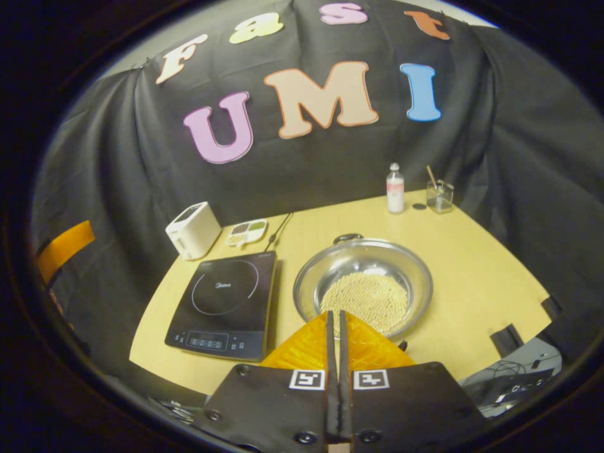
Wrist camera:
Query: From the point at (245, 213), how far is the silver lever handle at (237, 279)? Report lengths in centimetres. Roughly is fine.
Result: I don't see a silver lever handle.
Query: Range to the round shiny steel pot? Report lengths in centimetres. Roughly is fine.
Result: Approximately 42 cm.
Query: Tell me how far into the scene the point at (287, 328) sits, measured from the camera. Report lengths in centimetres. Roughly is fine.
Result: It's about 37 cm away.
